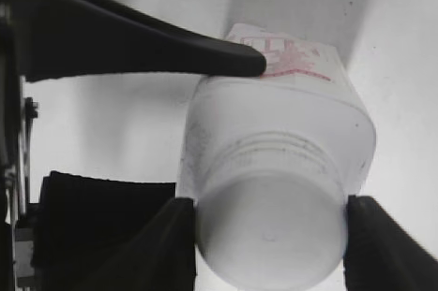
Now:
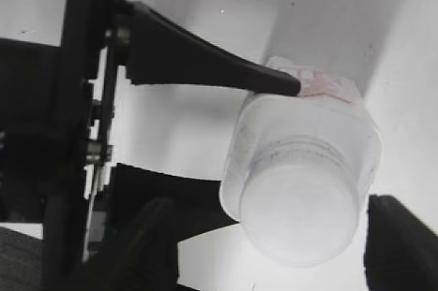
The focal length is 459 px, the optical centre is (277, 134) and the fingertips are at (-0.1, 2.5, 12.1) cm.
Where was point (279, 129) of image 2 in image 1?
[239, 124]
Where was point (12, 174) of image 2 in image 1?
out of view
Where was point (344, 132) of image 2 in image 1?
[324, 122]
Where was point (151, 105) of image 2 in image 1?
[96, 93]
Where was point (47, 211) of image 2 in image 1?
out of view
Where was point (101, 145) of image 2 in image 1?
out of view
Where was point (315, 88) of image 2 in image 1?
[285, 63]
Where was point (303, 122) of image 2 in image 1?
[269, 112]
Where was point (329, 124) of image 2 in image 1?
[304, 114]
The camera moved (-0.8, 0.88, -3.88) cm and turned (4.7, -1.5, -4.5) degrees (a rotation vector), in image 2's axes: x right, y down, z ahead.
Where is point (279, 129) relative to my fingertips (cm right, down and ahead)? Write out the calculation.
Same point in image 1: (239, 124)
Lens distortion: small
Corrected for the turn = (239, 124) rotated by (-4.7, 1.5, 4.5) degrees = (250, 159)
Shift in y = 159 − 129 = 30 px
Pixels from centre = 159 − 134 = 25 px
Depth = (focal length × move down − pixels from centre × move ahead) / shift = (459 × 0.88 − 25 × (-3.88)) / 30 = (403.92 − (-97)) / 30 = 500.92 / 30 = 16.7 cm
Right of the camera = (x − centre x) × depth / focal length = (279 − 277) × 16.7 / 459 = 0.1 cm
Down from the camera = (y − centre y) × depth / focal length = (129 − 134) × 16.7 / 459 = -0.2 cm
Offset = (right, down, depth) − fingertips = (0.1, -0.2, 16.7) − (-0.1, 2.5, 12.1) = (0.2, -2.7, 4.6) cm
Is that point where the fingertips would close? no
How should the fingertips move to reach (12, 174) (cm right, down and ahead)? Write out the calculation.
Same point in image 1: out of view, so can't triangulate
Depth ≈ 13.8 cm
Right of the camera = (x − centre x) × depth / focal length = (12 − 277) × 13.8 / 459 = -8.0 cm
Down from the camera = (y − centre y) × depth / focal length = (174 − 134) × 13.8 / 459 = 1.2 cm
Offset = (right, down, depth) − fingertips = (-8.0, 1.2, 13.8) − (-0.1, 2.5, 12.1) = (-7.9, -1.3, 1.7) cm
Is that point where the fingertips would close? no
